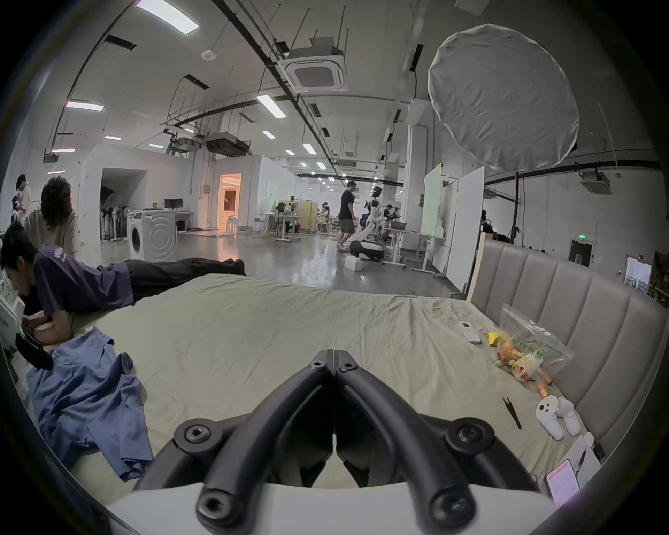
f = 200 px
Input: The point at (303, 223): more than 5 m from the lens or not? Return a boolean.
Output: true
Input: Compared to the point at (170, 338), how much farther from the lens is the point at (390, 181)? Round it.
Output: ~6.1 m
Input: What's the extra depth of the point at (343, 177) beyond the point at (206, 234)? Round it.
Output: ~1.3 m
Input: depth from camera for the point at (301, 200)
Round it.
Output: ~6.9 m
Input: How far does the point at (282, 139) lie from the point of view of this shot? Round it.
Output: ~6.6 m
